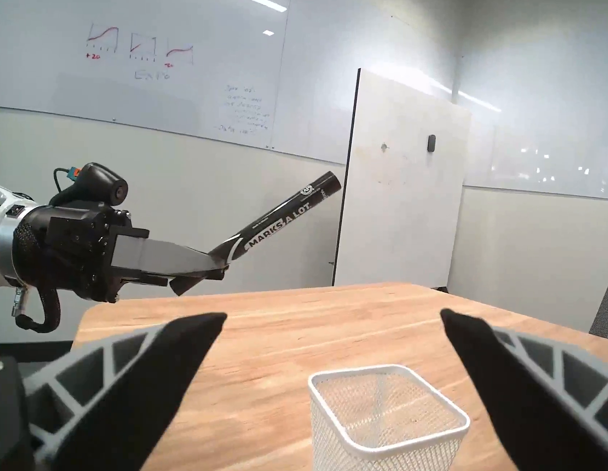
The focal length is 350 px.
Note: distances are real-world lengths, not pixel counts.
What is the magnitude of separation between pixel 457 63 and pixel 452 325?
3595mm

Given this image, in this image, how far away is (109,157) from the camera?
1.720m

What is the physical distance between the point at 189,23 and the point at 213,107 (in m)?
0.463

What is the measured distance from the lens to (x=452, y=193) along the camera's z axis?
2.719 m

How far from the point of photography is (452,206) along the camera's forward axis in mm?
2745

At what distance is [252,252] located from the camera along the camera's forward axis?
2.224m

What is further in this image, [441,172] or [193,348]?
[441,172]

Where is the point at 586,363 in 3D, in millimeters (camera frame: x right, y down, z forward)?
(58, 27, 63)

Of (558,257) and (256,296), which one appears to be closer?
(256,296)

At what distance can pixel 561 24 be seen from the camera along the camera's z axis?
2.199 meters

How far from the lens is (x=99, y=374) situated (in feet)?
0.247

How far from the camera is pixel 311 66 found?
87.64 inches

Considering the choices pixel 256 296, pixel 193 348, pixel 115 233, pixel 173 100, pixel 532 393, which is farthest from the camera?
pixel 173 100

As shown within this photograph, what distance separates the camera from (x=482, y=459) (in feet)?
1.080

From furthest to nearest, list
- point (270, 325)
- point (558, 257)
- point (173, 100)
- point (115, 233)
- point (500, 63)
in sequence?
point (500, 63), point (558, 257), point (173, 100), point (270, 325), point (115, 233)

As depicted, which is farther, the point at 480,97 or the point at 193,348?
the point at 480,97

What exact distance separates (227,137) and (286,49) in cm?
67.9

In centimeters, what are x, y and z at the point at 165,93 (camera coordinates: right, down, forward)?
(-73.7, -74.3, 180.3)

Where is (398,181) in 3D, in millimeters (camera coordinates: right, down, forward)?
(654, -381, 2407)

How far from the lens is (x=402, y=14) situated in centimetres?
255.2

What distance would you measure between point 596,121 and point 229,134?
2.445 metres

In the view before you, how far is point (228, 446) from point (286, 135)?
206.5cm

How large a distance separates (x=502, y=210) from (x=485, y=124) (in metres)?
0.769
